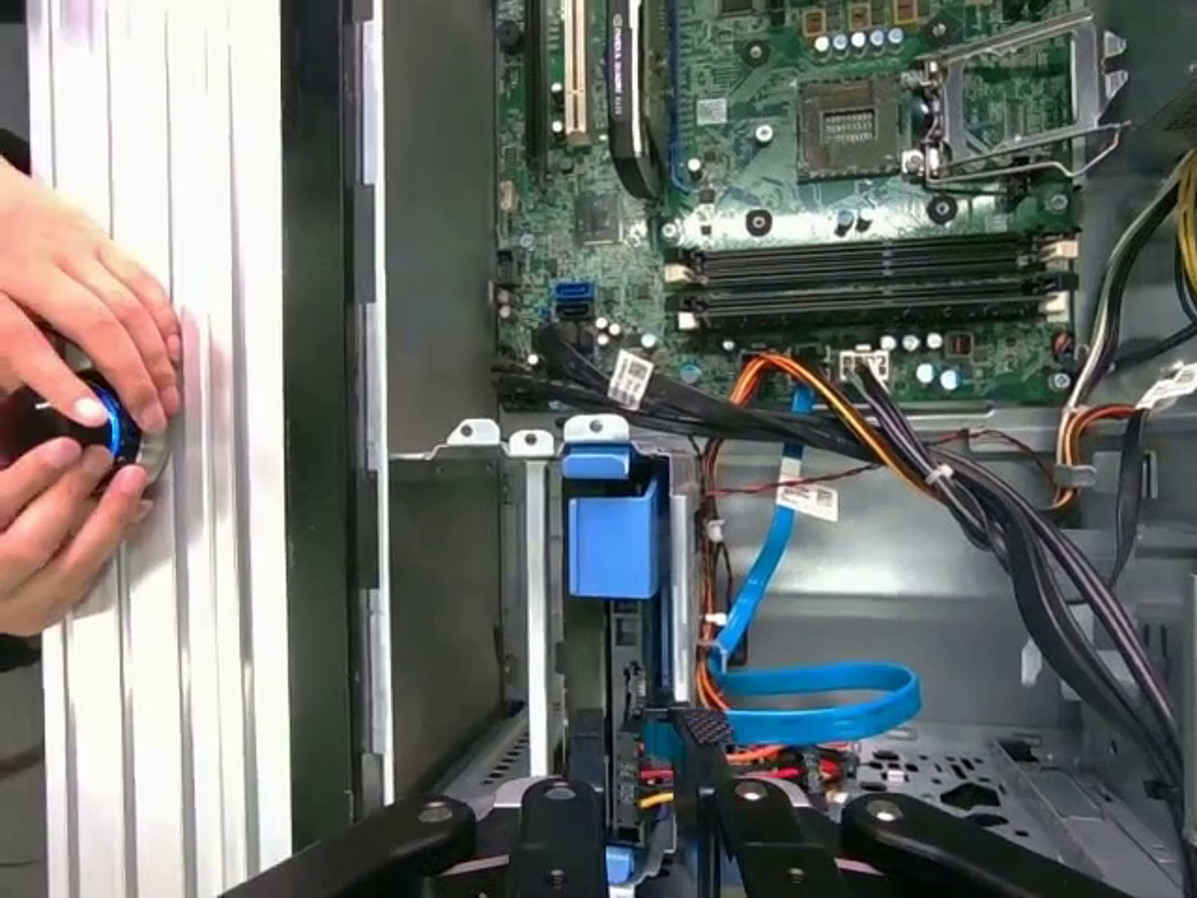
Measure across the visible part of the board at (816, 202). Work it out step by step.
Physical size ≈ 24.6 cm
Edge pixels: (498, 202), (1078, 202)
Size in the image = 1078 − 498 = 580 px
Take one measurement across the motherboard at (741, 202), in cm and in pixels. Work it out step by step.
Physical size ≈ 24.6 cm
Edge pixels: (498, 202), (1078, 202)
Size in the image = 1078 − 498 = 580 px
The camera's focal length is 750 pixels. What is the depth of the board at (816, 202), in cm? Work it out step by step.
Distance from the camera = focal length × physical size / size in the image = 750 × 24.6 / 580 = 31.8 cm
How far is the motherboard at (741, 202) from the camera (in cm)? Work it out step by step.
Distance from the camera = focal length × physical size / size in the image = 750 × 24.6 / 580 = 31.8 cm
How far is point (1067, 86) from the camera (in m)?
0.295
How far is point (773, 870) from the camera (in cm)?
9.3
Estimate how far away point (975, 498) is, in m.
0.255
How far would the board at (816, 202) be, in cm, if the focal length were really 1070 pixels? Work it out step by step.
Distance from the camera = focal length × physical size / size in the image = 1070 × 24.6 / 580 = 45.4 cm
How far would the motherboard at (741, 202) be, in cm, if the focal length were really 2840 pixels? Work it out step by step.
Distance from the camera = focal length × physical size / size in the image = 2840 × 24.6 / 580 = 120.5 cm
